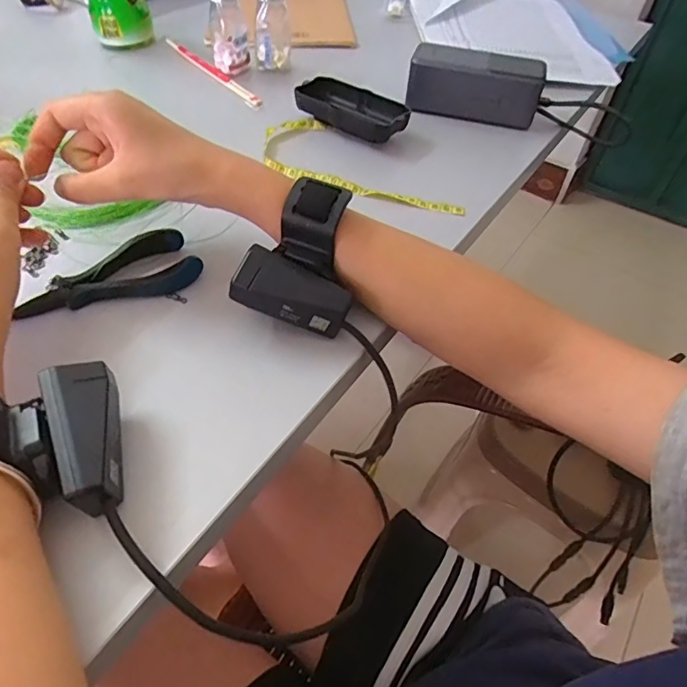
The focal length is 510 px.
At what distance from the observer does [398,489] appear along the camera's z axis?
1.274m

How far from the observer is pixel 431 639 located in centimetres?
42.6

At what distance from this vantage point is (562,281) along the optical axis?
4.651 ft

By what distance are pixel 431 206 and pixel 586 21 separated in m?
0.386

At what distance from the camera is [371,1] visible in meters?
0.695

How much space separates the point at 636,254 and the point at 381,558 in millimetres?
1161

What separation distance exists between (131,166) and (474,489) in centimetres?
58.8

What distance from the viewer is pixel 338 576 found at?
45.4cm

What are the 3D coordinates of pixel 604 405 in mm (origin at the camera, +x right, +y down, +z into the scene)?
(141, 34, 276)

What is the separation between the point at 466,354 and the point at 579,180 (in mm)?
1228

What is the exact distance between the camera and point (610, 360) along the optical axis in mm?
284

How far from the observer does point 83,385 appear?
24.9 cm

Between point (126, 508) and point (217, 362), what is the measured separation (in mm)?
98

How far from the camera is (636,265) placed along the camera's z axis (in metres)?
1.289

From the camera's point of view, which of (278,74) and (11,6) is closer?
(278,74)

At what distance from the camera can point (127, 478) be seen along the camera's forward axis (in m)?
0.257

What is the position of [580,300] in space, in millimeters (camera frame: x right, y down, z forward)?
(663, -121, 1434)

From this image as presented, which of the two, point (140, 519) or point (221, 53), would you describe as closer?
point (140, 519)

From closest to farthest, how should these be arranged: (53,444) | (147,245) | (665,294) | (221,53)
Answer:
(53,444) → (147,245) → (221,53) → (665,294)

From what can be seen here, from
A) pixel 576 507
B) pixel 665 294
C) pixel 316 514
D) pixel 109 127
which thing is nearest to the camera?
pixel 109 127

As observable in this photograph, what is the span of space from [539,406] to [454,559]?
0.870 feet

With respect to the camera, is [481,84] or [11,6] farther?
[11,6]

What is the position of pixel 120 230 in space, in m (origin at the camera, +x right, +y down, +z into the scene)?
(-0.167, -0.085, 0.384)
